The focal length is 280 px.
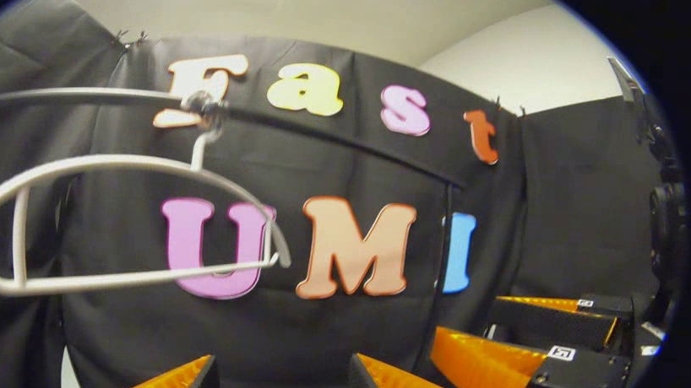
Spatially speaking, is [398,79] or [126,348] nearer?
[126,348]

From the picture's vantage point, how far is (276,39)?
2.589ft

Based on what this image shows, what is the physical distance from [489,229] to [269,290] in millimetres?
697

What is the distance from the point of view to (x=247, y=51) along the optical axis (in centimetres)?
74.0

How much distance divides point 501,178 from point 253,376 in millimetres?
1066

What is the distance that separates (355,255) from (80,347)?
35.05 inches

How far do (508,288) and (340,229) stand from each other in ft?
1.909

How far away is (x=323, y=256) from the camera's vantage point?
655 millimetres

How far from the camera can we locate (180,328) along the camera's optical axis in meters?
0.501

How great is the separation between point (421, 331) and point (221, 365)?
0.595 m

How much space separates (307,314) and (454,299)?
44.2 centimetres

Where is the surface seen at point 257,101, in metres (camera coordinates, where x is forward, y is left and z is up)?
(0.711, 0.235, 0.312)

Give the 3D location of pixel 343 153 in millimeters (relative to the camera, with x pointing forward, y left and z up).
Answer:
(760, 3, 129)

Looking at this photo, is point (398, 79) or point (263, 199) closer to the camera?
point (263, 199)

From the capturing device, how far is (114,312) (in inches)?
17.30

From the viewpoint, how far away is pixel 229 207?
62.2 centimetres

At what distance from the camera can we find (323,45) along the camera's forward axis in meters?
0.845

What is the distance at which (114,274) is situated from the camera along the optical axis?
0.477 m

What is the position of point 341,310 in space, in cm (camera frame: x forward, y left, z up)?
(66.1, -0.1, -35.2)

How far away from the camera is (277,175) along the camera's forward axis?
26.83 inches

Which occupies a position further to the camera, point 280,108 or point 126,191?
point 280,108
